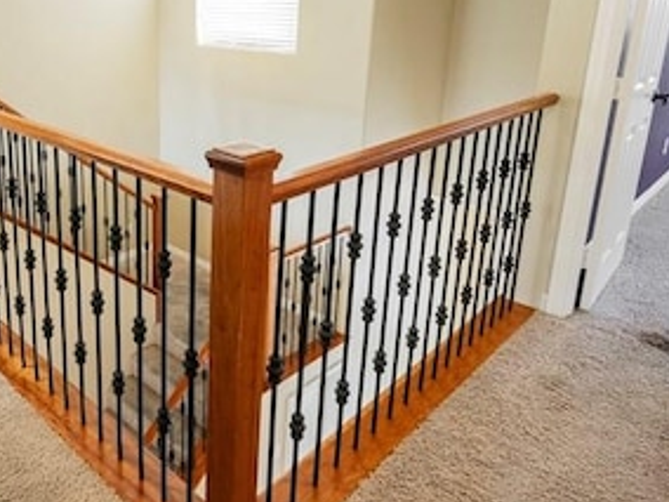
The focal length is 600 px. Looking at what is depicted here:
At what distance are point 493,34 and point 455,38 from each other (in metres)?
0.30

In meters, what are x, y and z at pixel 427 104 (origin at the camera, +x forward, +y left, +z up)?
(5.09, -0.70, 1.22)

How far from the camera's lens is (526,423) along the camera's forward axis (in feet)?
7.52

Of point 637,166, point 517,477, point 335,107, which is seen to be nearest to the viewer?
point 517,477

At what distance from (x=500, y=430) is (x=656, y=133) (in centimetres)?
301

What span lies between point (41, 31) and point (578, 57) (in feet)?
12.7

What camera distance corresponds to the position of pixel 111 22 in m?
4.86

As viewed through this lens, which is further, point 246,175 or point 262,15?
point 262,15

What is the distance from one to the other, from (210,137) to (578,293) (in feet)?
11.0

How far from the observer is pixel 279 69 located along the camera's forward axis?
4.73 m

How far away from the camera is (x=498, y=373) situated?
251cm

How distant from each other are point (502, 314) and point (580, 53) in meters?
1.12

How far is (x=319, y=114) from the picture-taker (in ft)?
15.2

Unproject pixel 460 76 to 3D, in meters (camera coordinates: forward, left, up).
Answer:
(5.12, -0.96, 1.45)

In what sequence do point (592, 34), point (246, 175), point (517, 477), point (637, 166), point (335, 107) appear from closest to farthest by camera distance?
1. point (246, 175)
2. point (517, 477)
3. point (592, 34)
4. point (637, 166)
5. point (335, 107)

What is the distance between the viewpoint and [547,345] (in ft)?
9.00

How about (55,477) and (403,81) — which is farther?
(403,81)

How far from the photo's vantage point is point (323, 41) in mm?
4411

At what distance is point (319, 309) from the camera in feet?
17.5

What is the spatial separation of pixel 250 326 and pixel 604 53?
1.93 m

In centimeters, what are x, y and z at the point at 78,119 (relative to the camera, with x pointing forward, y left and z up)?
(491, 229, 118)

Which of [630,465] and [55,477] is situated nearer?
[55,477]

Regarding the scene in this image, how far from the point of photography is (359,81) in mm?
4351
